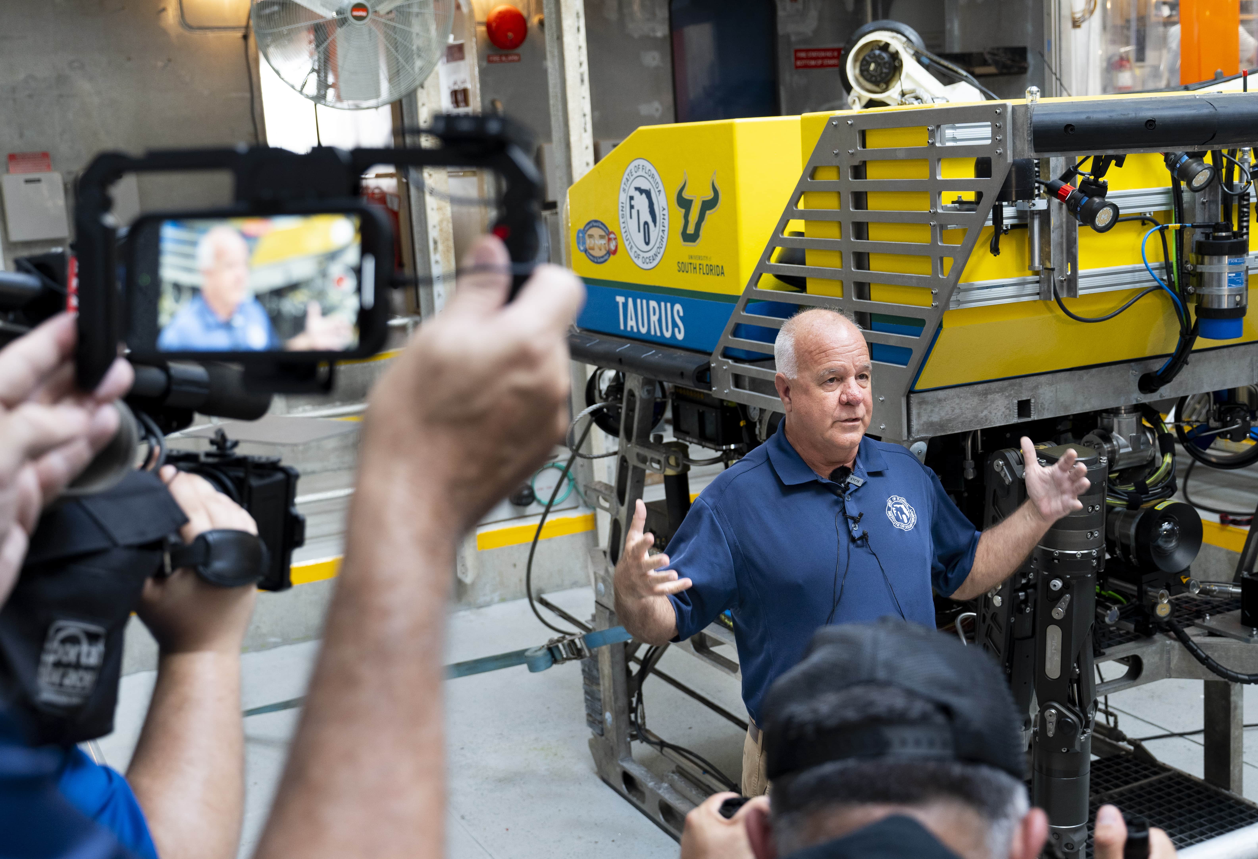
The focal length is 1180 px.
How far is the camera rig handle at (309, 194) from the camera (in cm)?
81.2
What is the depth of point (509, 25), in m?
7.734
